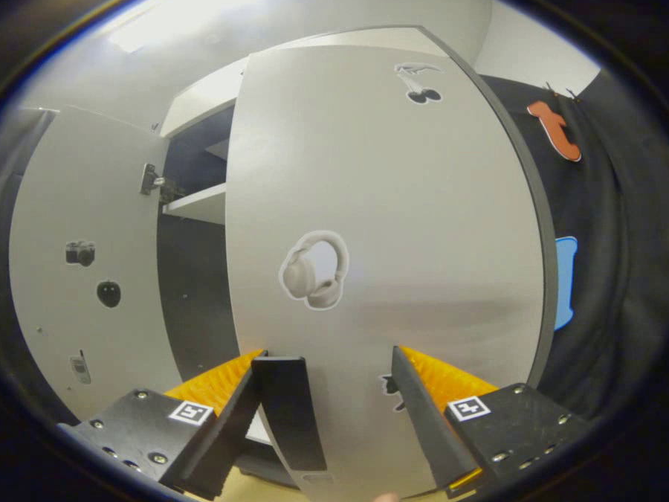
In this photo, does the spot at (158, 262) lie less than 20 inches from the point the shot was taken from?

Yes.

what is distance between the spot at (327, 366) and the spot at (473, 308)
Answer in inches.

4.5 inches.

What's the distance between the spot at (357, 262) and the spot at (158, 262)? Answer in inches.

13.6 inches.

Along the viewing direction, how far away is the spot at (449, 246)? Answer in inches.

6.1 inches.

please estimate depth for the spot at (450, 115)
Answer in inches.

6.6 inches.

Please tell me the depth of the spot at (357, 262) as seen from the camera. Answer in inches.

6.3 inches.

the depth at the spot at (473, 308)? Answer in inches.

5.8 inches.

